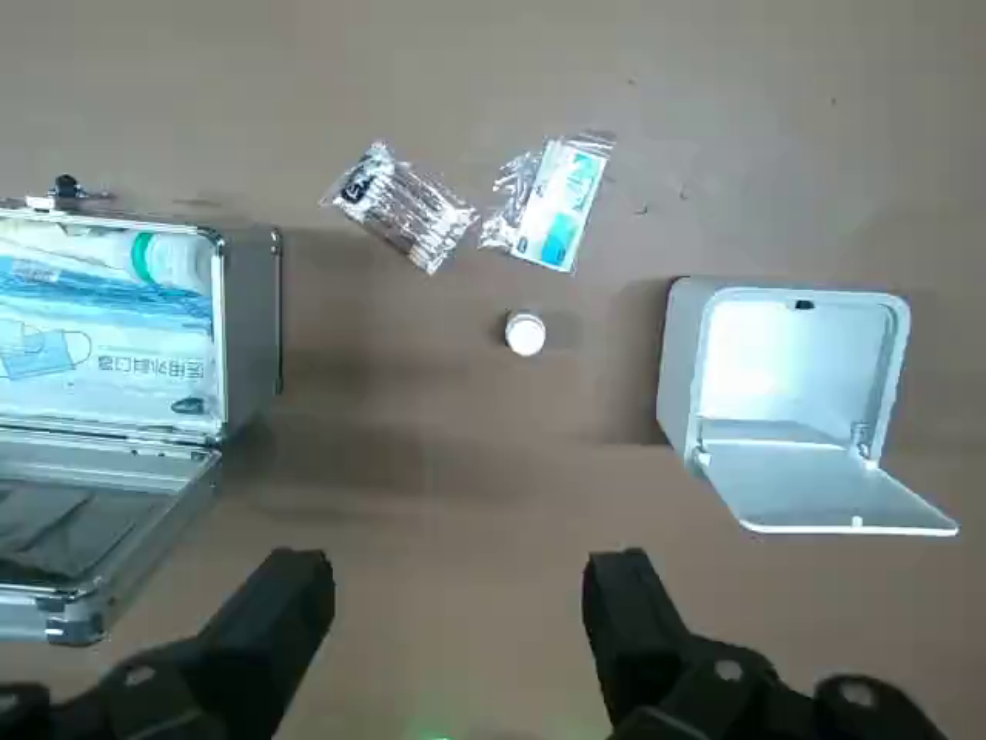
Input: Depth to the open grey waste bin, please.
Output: 54.9 centimetres
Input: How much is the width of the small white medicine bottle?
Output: 3.4 centimetres
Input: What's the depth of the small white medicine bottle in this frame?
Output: 49.1 centimetres
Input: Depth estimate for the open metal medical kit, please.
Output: 49.7 centimetres
